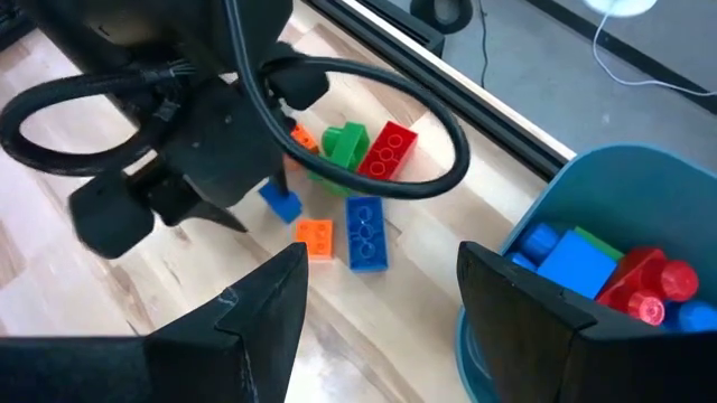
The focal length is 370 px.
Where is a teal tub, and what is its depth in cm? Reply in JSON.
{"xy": [629, 191], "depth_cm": 24.4}
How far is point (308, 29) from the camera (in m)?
0.422
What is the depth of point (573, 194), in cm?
25.2
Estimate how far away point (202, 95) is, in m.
0.195
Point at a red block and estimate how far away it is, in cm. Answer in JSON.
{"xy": [384, 160], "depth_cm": 33.1}
